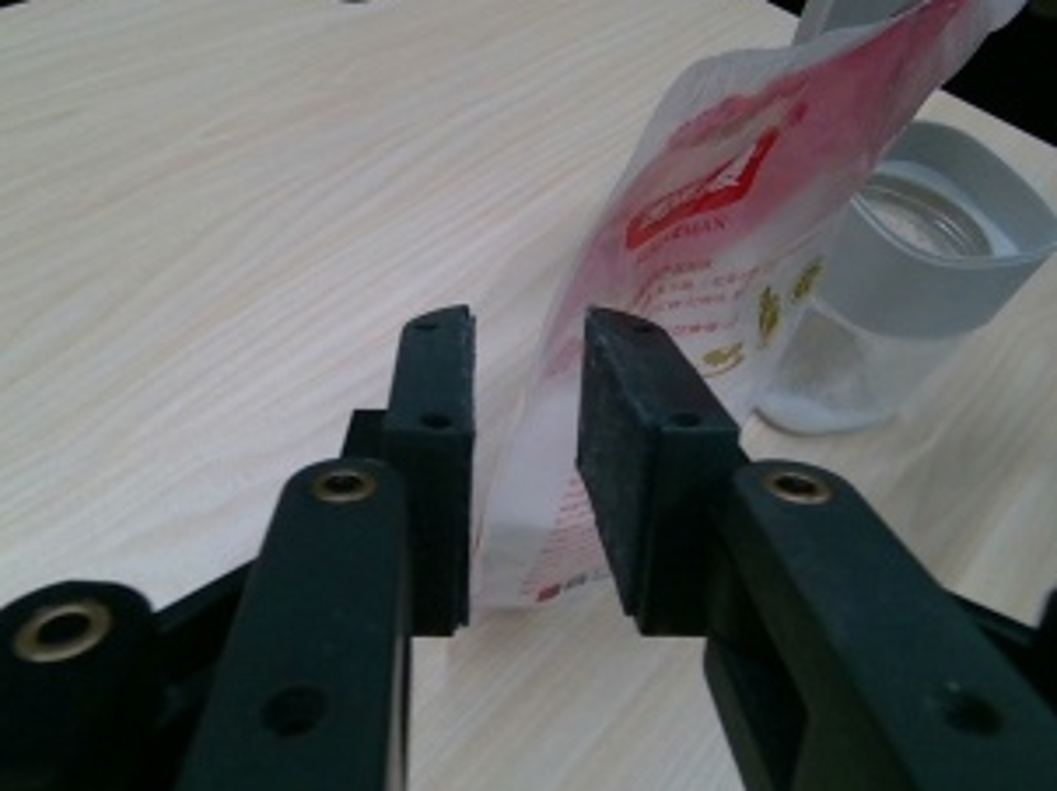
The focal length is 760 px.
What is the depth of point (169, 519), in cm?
26.0
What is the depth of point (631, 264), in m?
0.135
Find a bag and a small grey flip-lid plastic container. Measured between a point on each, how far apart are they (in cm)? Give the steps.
Bag: pixel (778, 120), depth: about 13.3 cm
Small grey flip-lid plastic container: pixel (943, 208), depth: about 28.2 cm
Offset in the image plane: about 12.3 cm
Depth offset = 28.2 - 13.3 = 14.9 cm
Distance = sqrt(offset in the image plane^2 + depth offset^2) = sqrt(12.3^2 + 14.9^2) = 19.3 cm
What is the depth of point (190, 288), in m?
0.323
